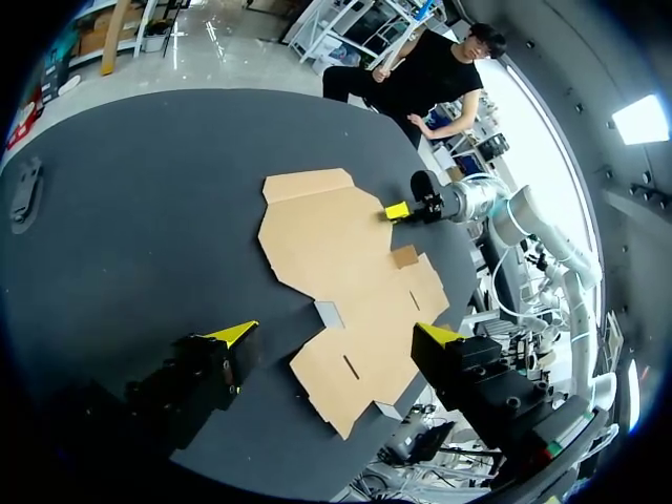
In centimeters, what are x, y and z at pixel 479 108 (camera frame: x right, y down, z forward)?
(290.2, -284.4, 320.7)

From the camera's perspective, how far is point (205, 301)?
0.194m

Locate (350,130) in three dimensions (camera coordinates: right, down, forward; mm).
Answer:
(29, -282, 486)

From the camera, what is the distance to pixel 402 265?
1.294ft

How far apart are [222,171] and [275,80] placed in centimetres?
208.6

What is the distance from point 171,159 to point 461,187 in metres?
0.543

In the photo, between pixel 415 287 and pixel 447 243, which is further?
pixel 447 243

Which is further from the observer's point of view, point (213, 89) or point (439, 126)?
point (439, 126)

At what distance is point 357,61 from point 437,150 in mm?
2087

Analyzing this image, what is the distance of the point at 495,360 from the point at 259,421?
23.4 cm

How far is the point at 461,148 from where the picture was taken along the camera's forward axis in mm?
3553

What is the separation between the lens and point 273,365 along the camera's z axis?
212 mm

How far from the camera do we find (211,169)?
244 millimetres

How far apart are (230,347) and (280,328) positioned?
0.558ft

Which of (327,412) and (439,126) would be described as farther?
(439,126)

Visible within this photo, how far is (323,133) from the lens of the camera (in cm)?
41.5

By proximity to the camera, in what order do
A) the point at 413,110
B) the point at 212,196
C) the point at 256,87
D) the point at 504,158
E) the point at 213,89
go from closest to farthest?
the point at 212,196 → the point at 213,89 → the point at 413,110 → the point at 256,87 → the point at 504,158

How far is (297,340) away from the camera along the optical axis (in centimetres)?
24.0

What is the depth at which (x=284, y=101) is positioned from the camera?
0.383m

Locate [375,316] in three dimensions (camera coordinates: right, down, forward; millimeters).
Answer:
(57, 107, 325)

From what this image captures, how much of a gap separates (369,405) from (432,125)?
4.675 metres

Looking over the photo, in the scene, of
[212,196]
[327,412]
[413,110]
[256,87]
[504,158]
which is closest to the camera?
[327,412]

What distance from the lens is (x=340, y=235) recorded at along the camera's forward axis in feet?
1.110
